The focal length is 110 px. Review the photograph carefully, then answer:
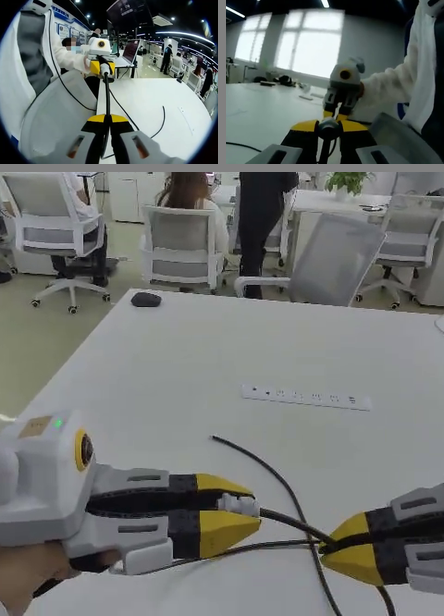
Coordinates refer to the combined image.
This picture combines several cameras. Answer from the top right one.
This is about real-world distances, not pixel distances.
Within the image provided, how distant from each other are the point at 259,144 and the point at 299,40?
2606 mm

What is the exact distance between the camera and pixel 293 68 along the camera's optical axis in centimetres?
254.5

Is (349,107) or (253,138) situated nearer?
(349,107)

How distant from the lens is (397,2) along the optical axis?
1.772 metres

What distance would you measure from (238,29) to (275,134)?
4.571 meters

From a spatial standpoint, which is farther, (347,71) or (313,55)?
(313,55)

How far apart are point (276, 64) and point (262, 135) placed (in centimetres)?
261.0

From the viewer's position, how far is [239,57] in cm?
263.3

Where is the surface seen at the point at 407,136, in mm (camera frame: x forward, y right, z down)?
(204, 180, 139)

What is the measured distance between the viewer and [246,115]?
1.431 feet

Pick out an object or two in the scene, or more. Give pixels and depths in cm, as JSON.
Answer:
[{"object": "gland", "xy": [329, 127], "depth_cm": 10.0}]

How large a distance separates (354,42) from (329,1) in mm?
1317

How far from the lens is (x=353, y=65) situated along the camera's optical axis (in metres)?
0.260

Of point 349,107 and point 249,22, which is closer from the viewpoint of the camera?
point 349,107

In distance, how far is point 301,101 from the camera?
39.16 inches

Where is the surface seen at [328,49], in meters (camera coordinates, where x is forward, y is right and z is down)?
(2.457, -0.140, -0.734)

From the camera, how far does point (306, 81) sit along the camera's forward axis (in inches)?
99.28

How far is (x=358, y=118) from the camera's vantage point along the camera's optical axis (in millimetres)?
2486
